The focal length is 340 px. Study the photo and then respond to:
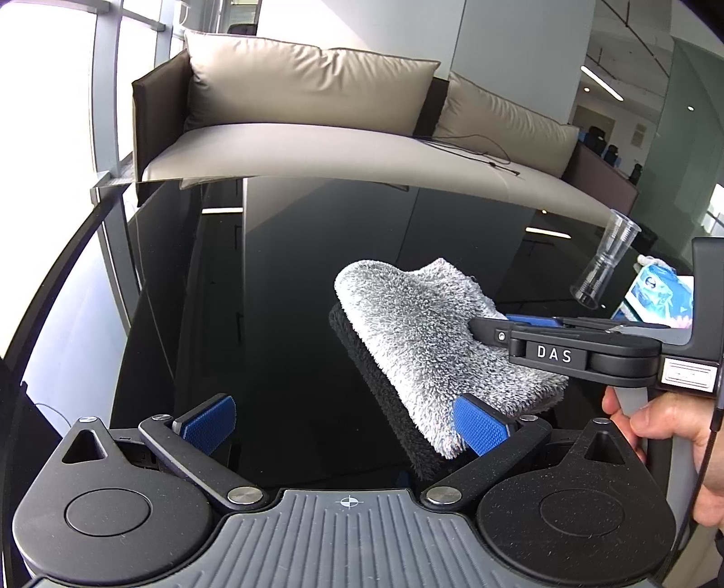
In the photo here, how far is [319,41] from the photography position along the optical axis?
1152 millimetres

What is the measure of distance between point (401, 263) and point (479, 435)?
236 mm

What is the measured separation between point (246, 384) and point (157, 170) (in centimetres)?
66.1

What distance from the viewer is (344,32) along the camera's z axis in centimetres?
113.3

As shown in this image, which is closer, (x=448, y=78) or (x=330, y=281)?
(x=330, y=281)

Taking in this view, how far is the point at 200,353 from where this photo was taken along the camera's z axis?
0.21 m

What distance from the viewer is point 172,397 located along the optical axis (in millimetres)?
177

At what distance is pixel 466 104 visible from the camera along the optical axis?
4.136 feet

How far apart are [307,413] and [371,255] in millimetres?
189

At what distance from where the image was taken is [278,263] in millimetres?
293

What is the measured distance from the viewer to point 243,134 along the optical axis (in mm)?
848

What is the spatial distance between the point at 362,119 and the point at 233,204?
1.02 metres

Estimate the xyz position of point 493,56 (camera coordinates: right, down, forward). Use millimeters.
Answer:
(799, -1401, 1279)

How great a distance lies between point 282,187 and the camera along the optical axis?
427mm

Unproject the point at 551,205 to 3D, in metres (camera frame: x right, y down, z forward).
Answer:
(0.749, -0.405, 1.012)

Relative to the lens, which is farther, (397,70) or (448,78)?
(448,78)

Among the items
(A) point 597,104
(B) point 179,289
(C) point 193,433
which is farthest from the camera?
(A) point 597,104

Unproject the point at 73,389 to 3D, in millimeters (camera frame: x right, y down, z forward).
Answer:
(-176, 47, 162)

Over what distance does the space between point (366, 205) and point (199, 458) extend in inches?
15.46

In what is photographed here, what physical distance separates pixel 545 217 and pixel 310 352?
1.944 ft

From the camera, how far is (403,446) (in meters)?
0.17

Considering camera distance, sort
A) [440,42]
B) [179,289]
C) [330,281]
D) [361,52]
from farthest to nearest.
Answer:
[440,42], [361,52], [330,281], [179,289]

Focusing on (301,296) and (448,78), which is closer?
(301,296)
